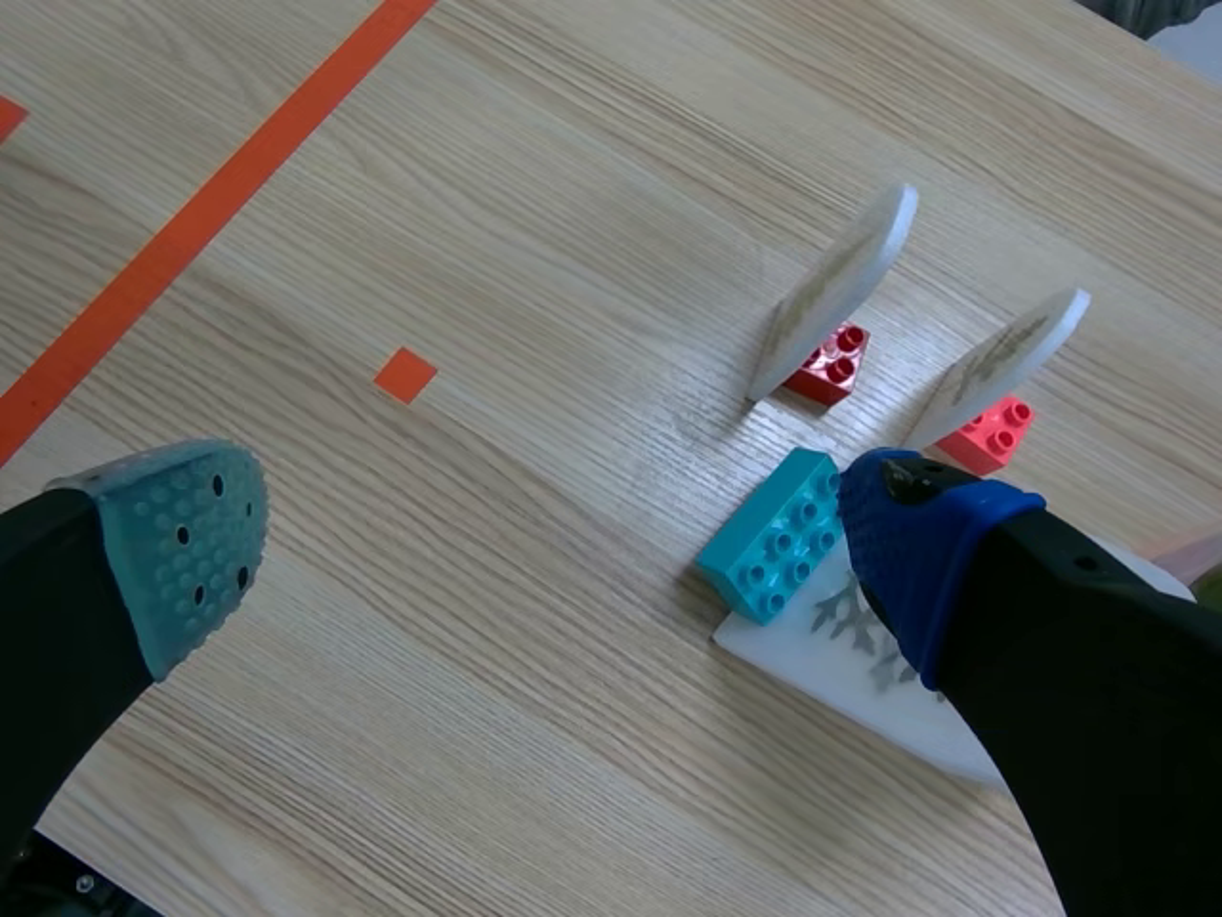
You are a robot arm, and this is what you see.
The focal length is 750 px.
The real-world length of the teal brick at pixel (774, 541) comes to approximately 6.8 centimeters.
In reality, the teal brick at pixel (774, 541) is 3.8 centimeters wide.
